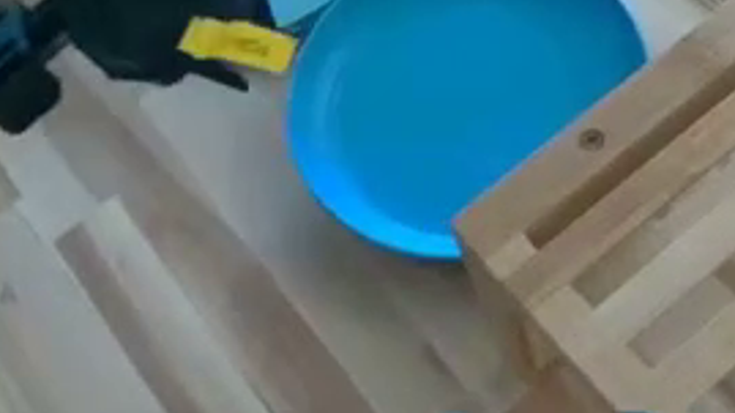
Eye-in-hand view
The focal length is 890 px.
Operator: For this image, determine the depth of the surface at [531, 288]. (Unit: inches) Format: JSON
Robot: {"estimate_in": 11.2}
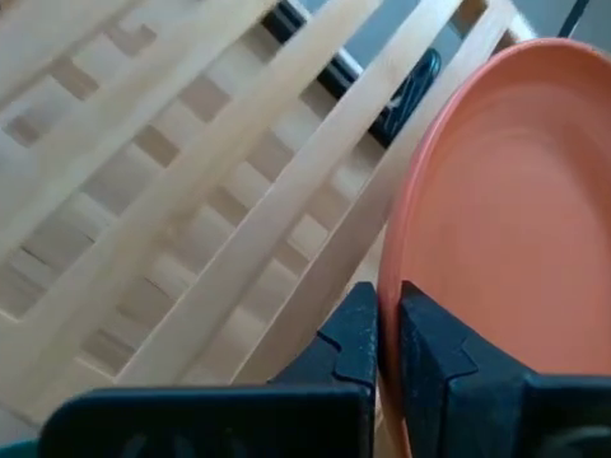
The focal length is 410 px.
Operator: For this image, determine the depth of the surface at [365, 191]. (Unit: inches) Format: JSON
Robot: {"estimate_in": 6.0}
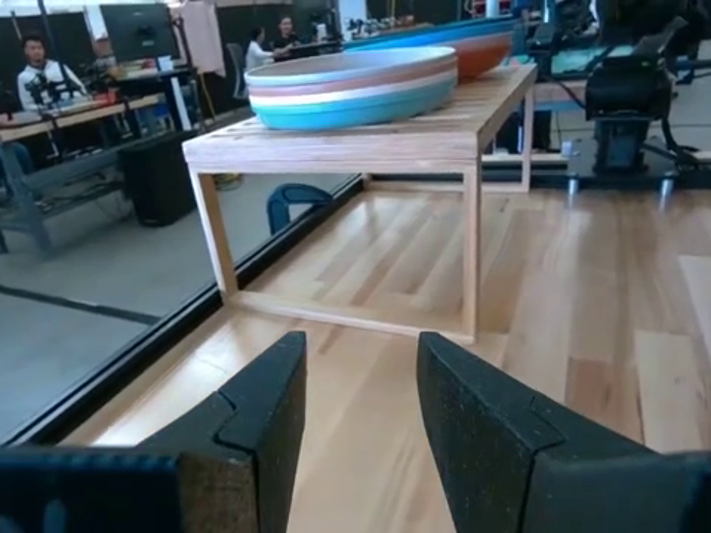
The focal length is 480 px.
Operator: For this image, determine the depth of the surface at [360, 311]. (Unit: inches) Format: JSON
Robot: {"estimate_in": 17.4}
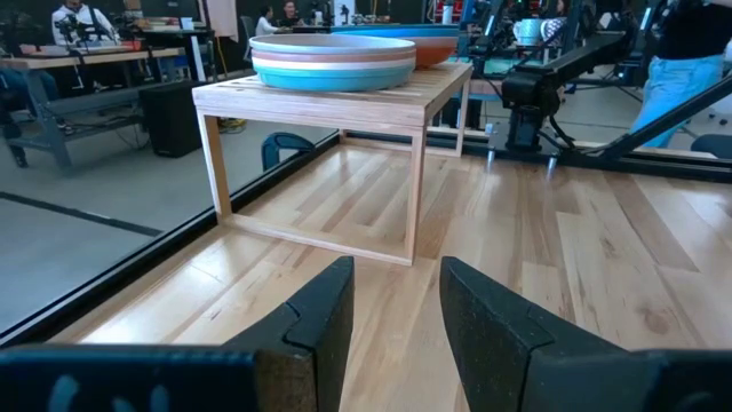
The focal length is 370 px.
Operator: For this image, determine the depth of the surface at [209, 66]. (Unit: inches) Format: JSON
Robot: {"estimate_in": 149.7}
